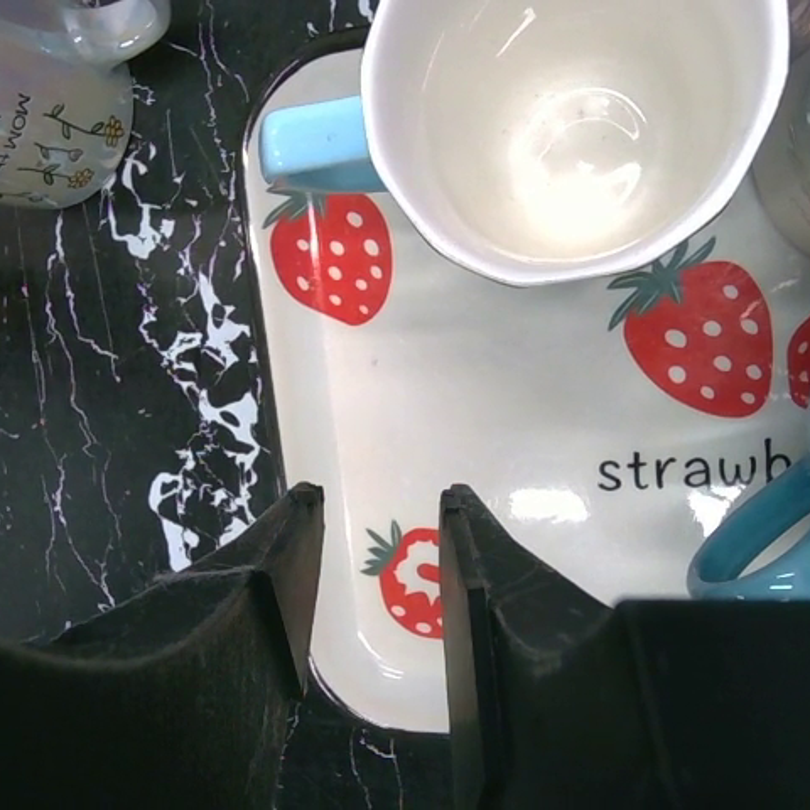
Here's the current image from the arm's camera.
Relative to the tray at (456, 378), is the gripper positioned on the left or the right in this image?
left
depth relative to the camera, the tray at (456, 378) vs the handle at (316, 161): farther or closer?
farther
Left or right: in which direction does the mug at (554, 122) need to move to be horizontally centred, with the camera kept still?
left
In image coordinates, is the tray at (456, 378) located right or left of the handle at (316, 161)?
right
